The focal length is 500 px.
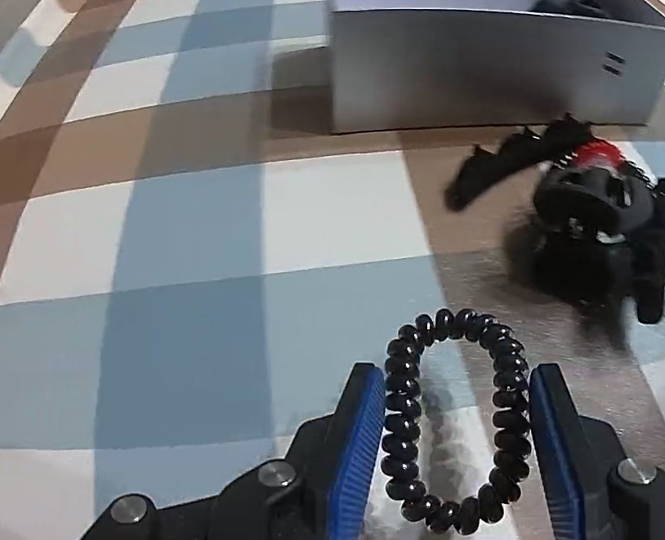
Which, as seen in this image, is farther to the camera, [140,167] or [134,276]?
[140,167]

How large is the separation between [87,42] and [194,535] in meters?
0.376

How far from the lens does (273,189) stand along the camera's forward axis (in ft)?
0.708

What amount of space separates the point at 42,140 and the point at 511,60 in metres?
0.260

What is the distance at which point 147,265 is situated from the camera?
194 mm

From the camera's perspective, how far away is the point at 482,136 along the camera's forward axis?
0.234 metres

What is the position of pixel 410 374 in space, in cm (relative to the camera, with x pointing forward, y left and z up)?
(12.6, -1.9, -2.7)

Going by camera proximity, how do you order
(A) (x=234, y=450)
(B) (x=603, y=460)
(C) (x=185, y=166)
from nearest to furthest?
(B) (x=603, y=460) < (A) (x=234, y=450) < (C) (x=185, y=166)

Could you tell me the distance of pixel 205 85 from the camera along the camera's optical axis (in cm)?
27.3

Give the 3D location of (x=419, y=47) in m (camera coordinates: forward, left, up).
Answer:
(0.205, -0.035, 0.098)

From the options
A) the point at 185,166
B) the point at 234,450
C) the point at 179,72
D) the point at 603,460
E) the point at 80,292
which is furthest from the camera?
the point at 179,72

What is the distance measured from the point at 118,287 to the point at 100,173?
0.247 ft

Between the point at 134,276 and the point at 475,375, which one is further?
the point at 134,276

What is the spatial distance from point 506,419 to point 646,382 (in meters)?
0.076

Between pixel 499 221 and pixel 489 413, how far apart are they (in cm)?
8.5

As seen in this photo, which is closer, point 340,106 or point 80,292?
point 80,292

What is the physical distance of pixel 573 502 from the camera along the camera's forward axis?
0.222 feet

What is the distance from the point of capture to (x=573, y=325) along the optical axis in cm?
16.6

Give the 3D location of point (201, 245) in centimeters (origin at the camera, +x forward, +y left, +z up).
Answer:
(19.9, 5.3, 0.9)

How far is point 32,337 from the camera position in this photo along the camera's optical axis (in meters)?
0.175

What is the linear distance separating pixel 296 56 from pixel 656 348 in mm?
251

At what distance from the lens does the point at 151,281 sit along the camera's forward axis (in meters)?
0.189

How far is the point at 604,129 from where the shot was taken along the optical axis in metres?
0.237
